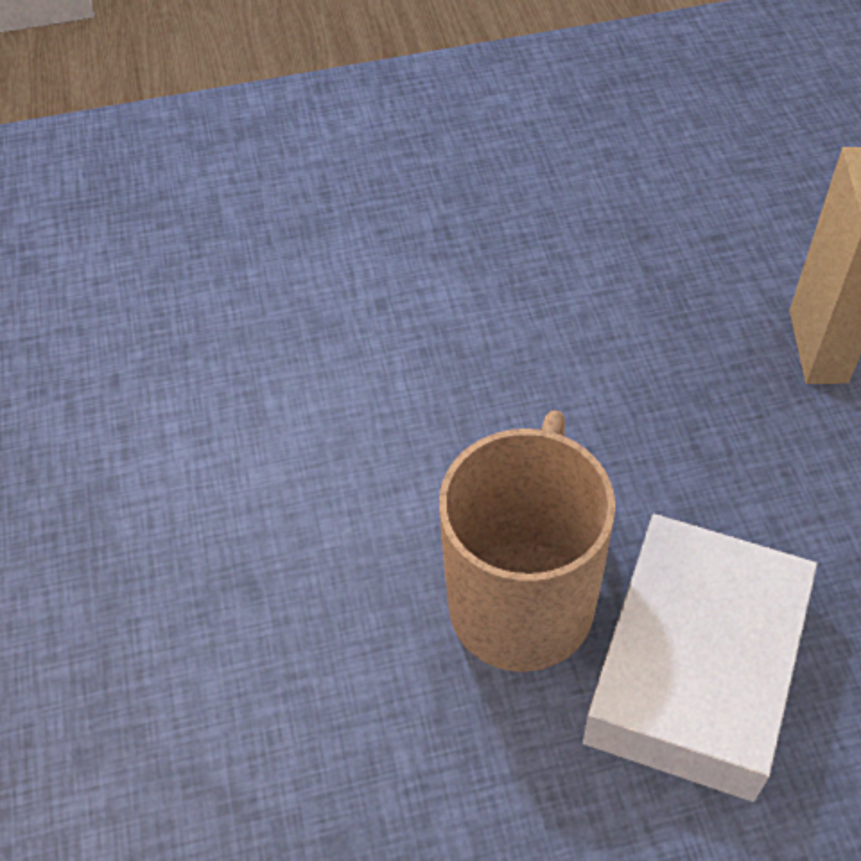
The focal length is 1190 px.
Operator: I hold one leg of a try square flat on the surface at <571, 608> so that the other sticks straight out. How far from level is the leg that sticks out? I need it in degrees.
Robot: 1
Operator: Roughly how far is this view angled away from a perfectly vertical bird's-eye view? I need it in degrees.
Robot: 34
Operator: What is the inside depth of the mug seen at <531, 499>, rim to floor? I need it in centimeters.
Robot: 11
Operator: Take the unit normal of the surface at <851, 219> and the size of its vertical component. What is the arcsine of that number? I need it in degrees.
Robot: 0
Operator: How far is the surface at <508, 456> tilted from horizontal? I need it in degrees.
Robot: 90
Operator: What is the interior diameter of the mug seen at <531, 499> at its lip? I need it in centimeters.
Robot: 8
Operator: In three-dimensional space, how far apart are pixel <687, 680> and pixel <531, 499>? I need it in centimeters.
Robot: 13
